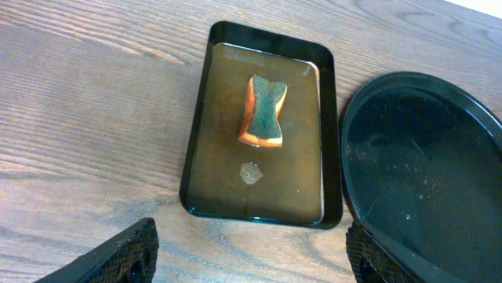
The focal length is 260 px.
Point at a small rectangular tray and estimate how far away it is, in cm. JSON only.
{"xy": [248, 51], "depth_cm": 39.3}
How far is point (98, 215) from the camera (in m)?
0.270
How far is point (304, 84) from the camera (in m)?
0.396
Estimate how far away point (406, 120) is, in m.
0.421
